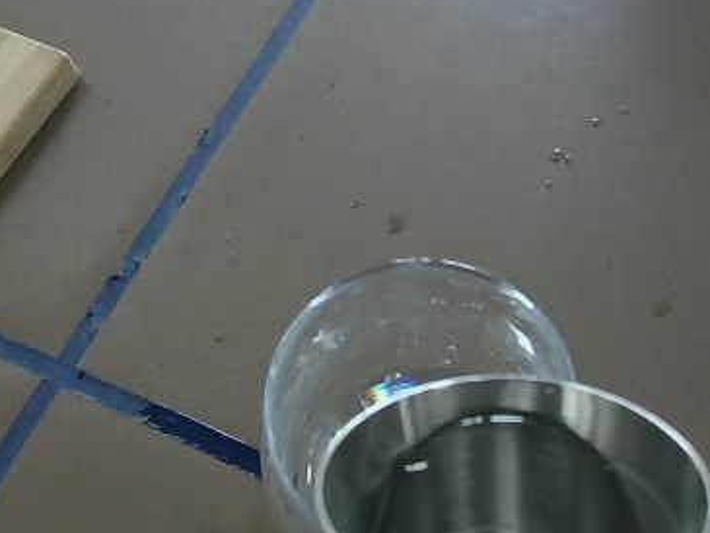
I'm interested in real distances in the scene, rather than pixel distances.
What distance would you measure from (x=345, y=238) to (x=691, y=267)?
158 millimetres

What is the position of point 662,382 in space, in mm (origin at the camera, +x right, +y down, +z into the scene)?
(131, 49, 375)

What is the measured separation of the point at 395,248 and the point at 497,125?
0.083 m

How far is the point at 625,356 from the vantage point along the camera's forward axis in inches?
15.04

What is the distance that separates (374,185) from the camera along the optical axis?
0.433 meters

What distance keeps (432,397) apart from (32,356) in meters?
0.252

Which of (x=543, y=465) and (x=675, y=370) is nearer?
(x=543, y=465)

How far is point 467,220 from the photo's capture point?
42.0 cm

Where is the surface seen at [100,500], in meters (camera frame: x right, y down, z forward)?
(-0.103, 0.096, 0.378)

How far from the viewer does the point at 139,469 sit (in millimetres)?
382

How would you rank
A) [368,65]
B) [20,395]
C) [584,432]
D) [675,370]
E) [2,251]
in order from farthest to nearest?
[368,65], [2,251], [20,395], [675,370], [584,432]

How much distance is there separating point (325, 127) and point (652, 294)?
177 millimetres

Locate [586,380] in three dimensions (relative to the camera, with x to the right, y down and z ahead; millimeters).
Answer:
(99, 49, 379)

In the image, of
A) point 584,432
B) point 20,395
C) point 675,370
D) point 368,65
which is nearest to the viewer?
point 584,432

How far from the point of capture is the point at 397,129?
0.447m

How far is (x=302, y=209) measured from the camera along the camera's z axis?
0.431m

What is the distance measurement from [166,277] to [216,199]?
45 millimetres

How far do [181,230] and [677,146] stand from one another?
0.787 feet

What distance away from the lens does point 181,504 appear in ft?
1.226

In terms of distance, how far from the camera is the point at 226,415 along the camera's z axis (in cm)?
38.9

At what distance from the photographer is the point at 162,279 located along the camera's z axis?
42.2cm

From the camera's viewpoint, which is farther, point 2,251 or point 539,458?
point 2,251

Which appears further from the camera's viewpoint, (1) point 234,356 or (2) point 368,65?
(2) point 368,65
